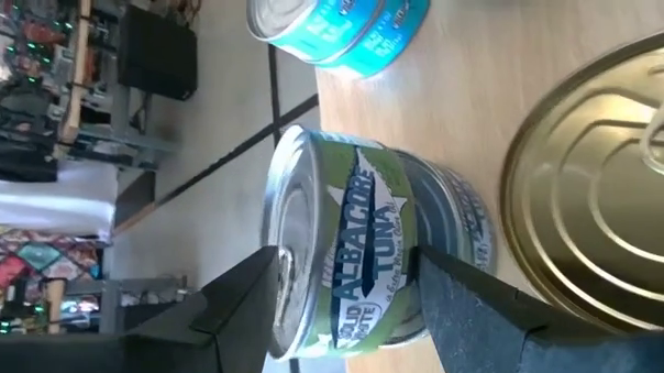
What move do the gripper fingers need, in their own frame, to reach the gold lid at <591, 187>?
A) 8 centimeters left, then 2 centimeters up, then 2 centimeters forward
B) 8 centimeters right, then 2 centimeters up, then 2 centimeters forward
B)

